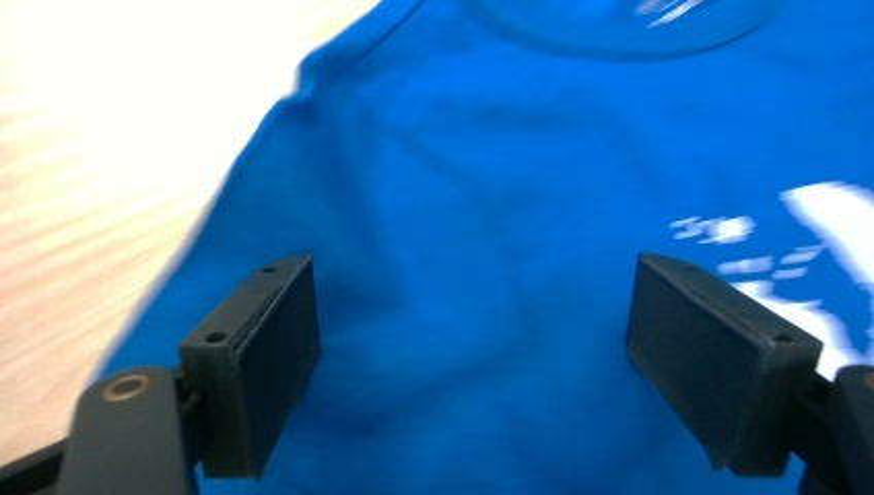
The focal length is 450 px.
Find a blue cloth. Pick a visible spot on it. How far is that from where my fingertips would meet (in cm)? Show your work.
Where the fingertips would meet: pixel (475, 277), depth ≈ 11.4 cm
Blue cloth: pixel (487, 153), depth ≈ 12.3 cm
Forward = object depth - fingertip depth = 12.3 - 11.4 = 0.9 cm
Right of the fingertips ≈ 0.4 cm
Down from the fingertips ≈ -3.3 cm
Straight-line distance = sqrt(forward^2 + right^2 + down^2) = sqrt(0.9^2 + 0.4^2 + (-3.3)^2) = 3.4 cm
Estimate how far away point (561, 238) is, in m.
0.106
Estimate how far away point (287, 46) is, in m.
0.156
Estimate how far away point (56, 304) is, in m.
0.114
